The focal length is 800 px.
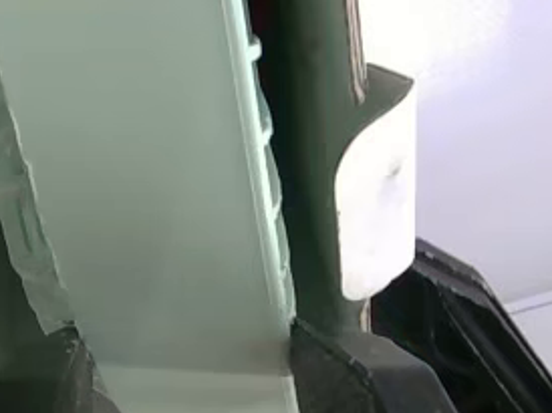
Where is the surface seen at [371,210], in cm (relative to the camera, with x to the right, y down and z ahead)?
(1.1, 0.1, 9.6)

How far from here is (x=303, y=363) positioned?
8.6cm

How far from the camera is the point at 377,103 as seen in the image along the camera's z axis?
88 millimetres

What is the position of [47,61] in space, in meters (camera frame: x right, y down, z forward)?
(-0.022, -0.014, 0.076)

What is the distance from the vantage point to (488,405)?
0.517 ft

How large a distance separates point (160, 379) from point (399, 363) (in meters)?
0.032

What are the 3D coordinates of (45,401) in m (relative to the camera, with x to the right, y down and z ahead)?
(-0.021, 0.018, 0.070)

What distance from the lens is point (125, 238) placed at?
0.085 metres

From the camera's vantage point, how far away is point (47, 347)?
0.242ft

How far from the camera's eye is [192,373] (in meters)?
0.095

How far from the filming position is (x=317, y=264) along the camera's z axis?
100 millimetres

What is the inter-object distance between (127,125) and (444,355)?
98 millimetres

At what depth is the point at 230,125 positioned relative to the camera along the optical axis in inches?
3.16

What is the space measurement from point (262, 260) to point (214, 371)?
17mm

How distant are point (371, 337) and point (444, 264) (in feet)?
0.252

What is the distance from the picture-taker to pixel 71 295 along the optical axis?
0.088 m

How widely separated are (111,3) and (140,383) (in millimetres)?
46
